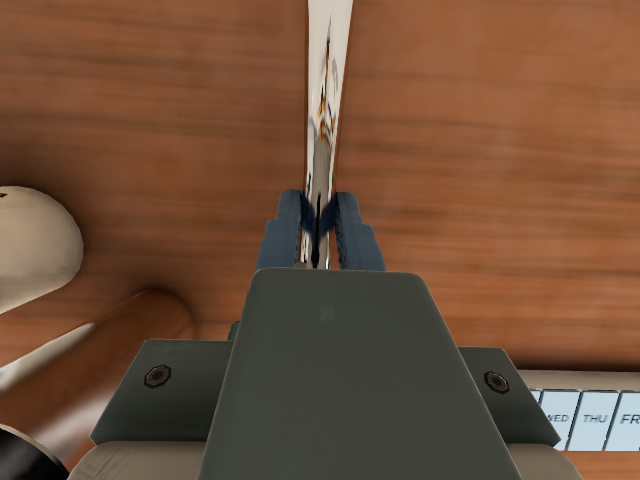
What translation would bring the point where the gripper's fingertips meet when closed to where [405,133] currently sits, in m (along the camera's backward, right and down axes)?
(-0.037, 0.062, -0.055)

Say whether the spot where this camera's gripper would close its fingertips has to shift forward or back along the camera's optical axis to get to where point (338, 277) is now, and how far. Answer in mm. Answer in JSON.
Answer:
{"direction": "back", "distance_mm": 118}

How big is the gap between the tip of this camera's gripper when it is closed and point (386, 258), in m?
0.085

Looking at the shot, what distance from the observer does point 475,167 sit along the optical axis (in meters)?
0.211

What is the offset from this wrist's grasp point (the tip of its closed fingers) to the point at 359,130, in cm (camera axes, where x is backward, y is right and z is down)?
(-3.5, 2.9, -5.6)

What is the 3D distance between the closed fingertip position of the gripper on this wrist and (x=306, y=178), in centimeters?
2.1

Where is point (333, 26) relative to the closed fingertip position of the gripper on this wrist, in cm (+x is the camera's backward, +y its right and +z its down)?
(3.7, 0.7, -7.6)

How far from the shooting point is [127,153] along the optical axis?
7.87 inches

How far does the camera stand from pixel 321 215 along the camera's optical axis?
0.496 feet

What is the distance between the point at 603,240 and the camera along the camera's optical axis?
0.746 ft

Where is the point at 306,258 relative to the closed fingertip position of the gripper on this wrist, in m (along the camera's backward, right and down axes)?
(0.011, -0.006, 0.031)

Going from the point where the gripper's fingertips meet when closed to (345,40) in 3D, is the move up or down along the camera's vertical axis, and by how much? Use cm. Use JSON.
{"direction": "up", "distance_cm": 7.2}

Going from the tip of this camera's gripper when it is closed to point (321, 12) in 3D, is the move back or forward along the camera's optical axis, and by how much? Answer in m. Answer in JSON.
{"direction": "back", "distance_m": 0.039}

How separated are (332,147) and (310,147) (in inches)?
0.44

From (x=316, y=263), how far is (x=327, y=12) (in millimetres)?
118

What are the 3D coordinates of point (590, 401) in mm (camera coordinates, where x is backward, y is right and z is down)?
(-227, 214, 128)

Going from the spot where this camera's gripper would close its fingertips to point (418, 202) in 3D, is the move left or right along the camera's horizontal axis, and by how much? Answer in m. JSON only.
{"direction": "right", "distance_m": 0.075}

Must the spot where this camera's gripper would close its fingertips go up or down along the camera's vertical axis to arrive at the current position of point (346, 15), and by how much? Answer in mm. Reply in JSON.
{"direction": "up", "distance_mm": 82}

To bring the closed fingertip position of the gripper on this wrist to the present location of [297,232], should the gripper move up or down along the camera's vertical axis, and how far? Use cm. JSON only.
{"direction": "down", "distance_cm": 1.8}
